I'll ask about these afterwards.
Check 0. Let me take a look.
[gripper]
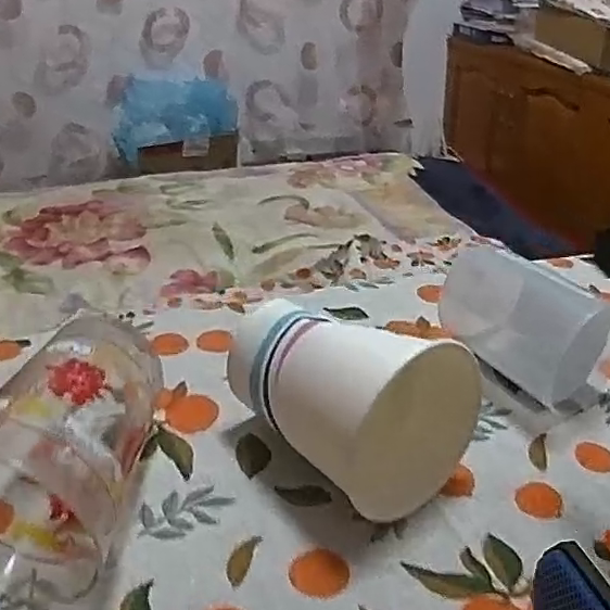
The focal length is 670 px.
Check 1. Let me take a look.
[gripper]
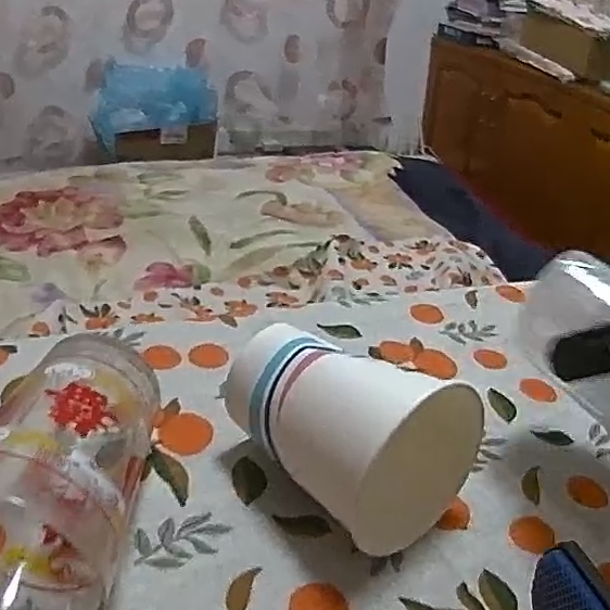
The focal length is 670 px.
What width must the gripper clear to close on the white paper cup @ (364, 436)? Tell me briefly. Something like 6 cm.
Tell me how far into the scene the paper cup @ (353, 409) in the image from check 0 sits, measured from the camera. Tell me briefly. Close to 21 cm.
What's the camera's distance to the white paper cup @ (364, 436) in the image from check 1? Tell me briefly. 21 cm, roughly.
